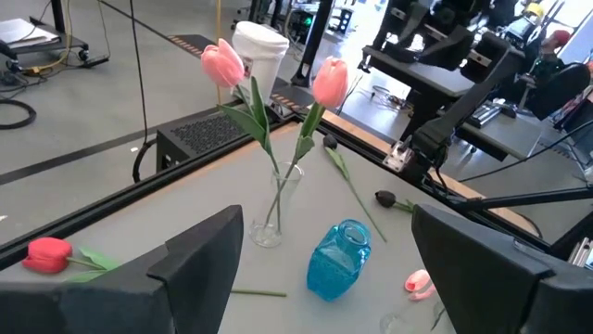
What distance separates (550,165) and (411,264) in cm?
422.3

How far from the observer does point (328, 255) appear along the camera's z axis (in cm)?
39.1

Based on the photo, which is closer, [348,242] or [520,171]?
[348,242]

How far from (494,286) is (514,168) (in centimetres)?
391.5

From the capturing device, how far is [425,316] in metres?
0.478

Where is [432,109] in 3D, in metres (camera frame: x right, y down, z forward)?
(0.535, -0.246, 1.199)

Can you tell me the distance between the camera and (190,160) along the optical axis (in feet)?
1.923

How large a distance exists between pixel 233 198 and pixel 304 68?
3.157 meters

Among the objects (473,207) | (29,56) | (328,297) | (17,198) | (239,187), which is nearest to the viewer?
(328,297)

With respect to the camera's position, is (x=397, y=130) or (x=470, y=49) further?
(x=397, y=130)

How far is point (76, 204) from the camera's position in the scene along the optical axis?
1.388 metres

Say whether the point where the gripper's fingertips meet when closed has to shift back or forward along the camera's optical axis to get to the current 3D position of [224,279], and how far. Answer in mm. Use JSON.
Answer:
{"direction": "back", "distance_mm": 21}

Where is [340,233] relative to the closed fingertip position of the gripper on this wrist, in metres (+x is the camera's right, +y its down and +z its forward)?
(0.045, 0.065, 0.292)

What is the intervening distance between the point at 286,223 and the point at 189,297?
488 millimetres

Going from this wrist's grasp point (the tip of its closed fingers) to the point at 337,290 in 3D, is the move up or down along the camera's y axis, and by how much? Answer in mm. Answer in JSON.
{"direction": "down", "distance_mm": 147}

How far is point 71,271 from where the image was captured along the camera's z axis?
371 mm

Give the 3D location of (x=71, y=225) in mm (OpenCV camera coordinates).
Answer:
(-312, 76, 408)

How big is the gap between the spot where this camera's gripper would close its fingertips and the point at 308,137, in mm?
227

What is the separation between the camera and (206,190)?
21.69 inches

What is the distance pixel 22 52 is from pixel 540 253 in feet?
9.327

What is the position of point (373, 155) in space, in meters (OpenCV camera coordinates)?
(0.206, -0.041, 0.828)

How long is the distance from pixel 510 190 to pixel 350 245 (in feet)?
10.080

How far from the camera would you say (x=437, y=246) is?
0.089 meters

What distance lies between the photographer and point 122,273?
61 millimetres

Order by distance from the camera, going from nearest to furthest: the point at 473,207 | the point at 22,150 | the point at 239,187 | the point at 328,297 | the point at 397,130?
the point at 328,297
the point at 239,187
the point at 473,207
the point at 22,150
the point at 397,130

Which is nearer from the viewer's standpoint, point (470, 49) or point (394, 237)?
point (470, 49)

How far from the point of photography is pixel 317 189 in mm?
654
